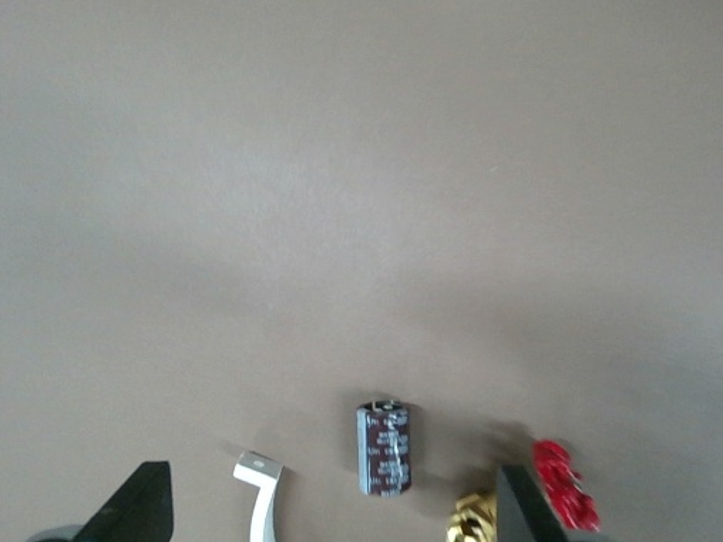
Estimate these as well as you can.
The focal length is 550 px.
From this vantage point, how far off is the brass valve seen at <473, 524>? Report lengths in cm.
29.3

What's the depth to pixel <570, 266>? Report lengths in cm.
30.6

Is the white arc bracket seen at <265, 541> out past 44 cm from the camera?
no

